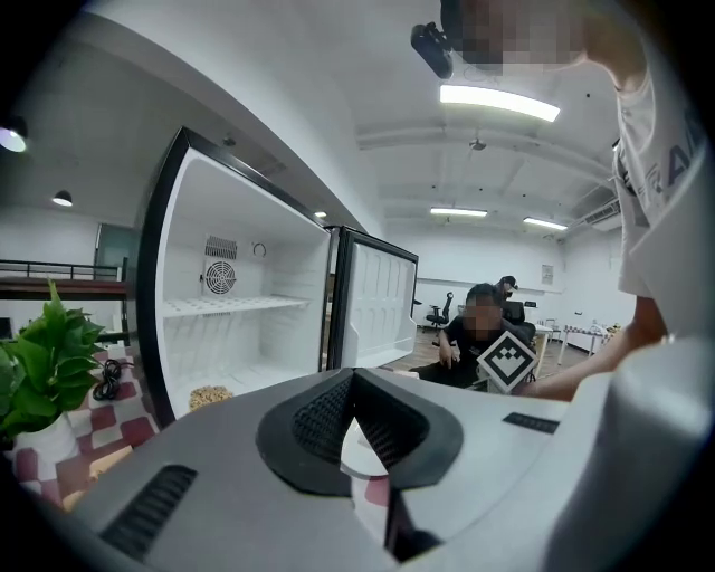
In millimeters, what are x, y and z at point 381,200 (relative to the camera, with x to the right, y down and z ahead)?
(733, -2226, 4033)

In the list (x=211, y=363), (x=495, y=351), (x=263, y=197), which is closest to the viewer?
(x=495, y=351)

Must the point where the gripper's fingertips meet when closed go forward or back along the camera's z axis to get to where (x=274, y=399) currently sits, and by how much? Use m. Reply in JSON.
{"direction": "back", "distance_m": 0.044}

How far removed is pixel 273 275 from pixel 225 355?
0.910 feet

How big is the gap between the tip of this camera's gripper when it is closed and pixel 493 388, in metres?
0.199

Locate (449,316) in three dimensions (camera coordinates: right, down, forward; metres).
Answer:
(2.643, 0.819, 4.216)

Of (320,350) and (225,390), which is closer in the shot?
(225,390)

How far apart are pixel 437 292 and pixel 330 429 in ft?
16.007

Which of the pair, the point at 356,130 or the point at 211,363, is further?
the point at 356,130

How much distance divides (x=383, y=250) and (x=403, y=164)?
3207 mm

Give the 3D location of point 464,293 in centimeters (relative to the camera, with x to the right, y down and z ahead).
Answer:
(302.6, 17.4, 411.3)

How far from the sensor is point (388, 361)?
548 mm

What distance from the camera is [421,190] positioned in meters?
3.418

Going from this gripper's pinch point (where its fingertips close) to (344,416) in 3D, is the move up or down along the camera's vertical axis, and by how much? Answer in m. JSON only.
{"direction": "down", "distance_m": 0.028}

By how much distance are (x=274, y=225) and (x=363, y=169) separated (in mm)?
3040

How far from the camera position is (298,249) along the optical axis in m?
0.483

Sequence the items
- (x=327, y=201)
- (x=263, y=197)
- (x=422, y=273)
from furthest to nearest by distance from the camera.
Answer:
1. (x=422, y=273)
2. (x=327, y=201)
3. (x=263, y=197)

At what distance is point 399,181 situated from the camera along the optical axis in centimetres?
325.4

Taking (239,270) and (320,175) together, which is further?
(320,175)

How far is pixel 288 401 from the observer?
6.5cm

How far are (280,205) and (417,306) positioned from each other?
4.729 metres

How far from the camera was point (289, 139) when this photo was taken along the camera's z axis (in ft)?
3.553

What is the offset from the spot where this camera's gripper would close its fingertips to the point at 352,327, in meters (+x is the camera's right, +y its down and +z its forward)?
(-0.010, 0.061, 0.352)

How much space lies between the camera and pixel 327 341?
1.570 ft

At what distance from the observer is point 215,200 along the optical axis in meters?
0.224

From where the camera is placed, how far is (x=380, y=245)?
0.548m

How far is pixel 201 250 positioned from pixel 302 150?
149.4cm
